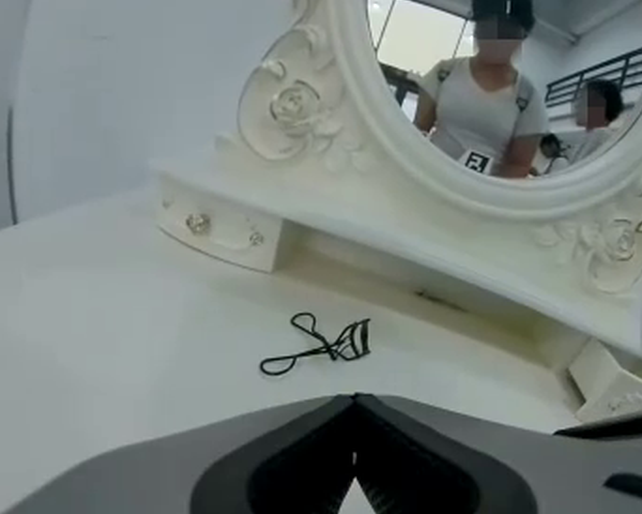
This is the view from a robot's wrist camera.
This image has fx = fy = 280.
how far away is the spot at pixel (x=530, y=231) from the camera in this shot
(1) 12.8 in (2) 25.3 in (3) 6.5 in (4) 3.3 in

1

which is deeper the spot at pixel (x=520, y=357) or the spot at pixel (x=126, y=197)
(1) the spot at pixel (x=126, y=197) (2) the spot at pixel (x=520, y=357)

1

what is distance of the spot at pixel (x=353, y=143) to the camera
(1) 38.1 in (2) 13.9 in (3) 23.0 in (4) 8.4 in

2

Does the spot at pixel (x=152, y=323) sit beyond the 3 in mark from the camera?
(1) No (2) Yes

2

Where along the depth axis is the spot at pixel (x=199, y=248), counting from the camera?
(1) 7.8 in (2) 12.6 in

2

